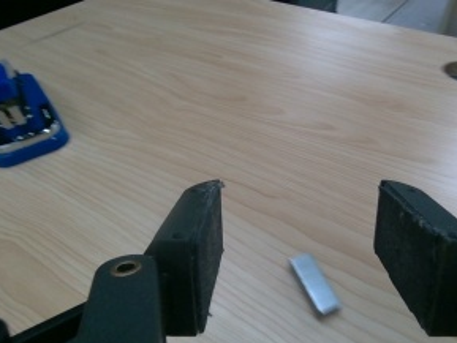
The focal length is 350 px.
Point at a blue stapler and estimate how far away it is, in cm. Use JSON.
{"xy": [26, 133], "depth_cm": 26.9}
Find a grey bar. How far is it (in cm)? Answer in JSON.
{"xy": [304, 264], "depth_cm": 19.6}
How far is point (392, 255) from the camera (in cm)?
9.3
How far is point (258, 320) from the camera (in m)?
0.182
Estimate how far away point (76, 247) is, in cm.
21.5
